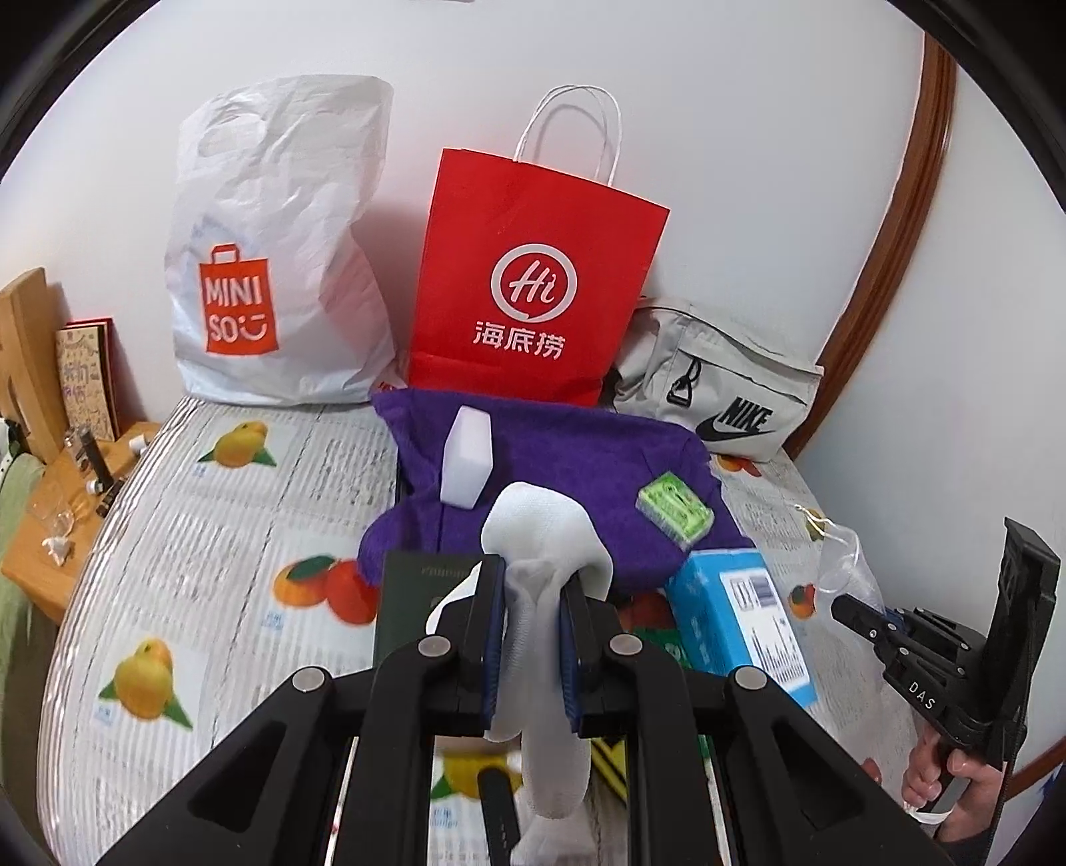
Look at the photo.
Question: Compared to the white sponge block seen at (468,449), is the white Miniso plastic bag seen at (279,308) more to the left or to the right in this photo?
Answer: left

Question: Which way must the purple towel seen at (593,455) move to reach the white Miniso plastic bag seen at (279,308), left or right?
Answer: left

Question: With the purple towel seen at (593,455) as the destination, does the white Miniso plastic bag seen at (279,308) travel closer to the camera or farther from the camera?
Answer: farther

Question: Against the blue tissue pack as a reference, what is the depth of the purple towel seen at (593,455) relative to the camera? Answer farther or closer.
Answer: farther

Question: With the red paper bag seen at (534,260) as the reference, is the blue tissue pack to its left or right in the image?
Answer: right

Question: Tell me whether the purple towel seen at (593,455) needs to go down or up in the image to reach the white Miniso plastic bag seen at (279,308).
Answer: up

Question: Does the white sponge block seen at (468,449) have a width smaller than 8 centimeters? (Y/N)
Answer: Y

